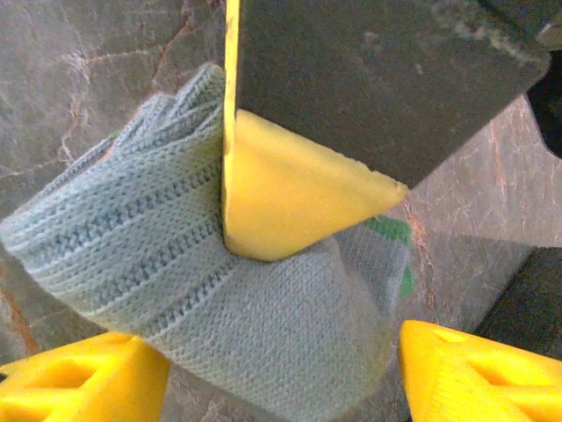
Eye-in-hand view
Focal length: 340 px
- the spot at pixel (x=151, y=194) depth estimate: 6.5 cm
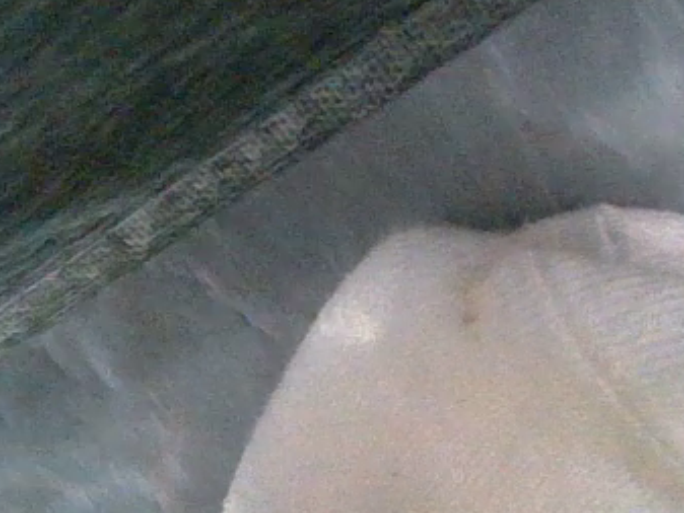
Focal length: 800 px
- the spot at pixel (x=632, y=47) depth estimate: 8.4 cm
